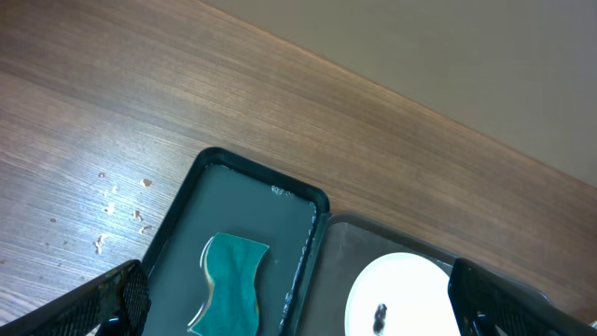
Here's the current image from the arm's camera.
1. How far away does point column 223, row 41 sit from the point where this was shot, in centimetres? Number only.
51.9
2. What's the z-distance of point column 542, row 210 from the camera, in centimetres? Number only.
55.5
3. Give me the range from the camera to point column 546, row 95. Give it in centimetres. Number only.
48.8
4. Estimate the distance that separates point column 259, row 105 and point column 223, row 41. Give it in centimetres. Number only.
14.0
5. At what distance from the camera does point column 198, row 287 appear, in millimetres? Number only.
360
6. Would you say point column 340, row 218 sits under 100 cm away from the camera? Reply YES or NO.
YES.
